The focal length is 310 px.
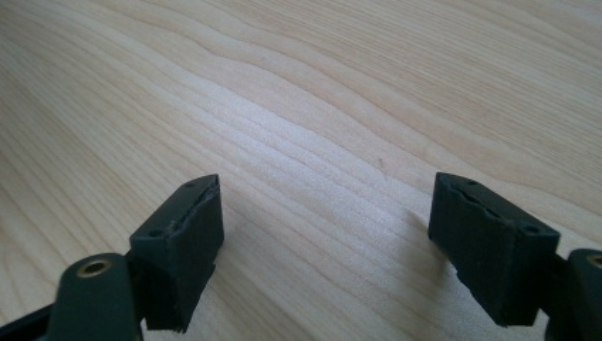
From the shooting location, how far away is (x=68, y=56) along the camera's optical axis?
15.0 cm

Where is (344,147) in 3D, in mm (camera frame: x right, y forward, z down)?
(17, 123, -9)

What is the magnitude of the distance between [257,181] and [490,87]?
113 millimetres

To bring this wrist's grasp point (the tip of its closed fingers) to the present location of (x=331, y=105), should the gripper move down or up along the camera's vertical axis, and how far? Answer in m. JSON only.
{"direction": "up", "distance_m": 0.034}

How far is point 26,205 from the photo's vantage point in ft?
0.361

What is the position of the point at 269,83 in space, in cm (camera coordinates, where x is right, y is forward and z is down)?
(-1.4, 14.0, -4.0)

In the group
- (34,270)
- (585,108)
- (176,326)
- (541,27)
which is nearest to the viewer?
(176,326)

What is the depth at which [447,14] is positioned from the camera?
16.6 centimetres

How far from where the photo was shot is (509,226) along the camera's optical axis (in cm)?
6.1

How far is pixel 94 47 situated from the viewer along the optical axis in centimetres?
15.3

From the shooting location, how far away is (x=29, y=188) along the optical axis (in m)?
0.114

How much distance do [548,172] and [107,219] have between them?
0.163 metres

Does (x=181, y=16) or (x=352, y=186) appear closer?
(x=352, y=186)

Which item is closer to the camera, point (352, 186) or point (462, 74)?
point (352, 186)

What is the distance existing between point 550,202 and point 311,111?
0.313 ft

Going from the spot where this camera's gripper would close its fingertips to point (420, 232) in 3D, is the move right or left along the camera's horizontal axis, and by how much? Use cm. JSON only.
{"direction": "right", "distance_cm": 3.2}

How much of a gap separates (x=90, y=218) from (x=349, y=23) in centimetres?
14.8

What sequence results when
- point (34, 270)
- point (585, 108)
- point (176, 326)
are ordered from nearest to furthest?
point (176, 326) < point (34, 270) < point (585, 108)

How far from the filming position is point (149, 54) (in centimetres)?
15.0

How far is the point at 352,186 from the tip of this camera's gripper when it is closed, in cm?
1.1

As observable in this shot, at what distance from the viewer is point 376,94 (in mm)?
137

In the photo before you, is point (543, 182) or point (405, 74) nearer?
point (543, 182)

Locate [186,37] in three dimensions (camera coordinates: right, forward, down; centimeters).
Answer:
(-5.8, 15.7, -6.8)

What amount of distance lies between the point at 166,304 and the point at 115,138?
0.088 m

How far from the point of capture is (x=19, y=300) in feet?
0.309

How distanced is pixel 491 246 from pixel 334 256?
0.048 meters

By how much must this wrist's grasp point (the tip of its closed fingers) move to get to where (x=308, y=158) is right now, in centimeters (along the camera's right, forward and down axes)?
(-0.6, 0.8, -1.1)
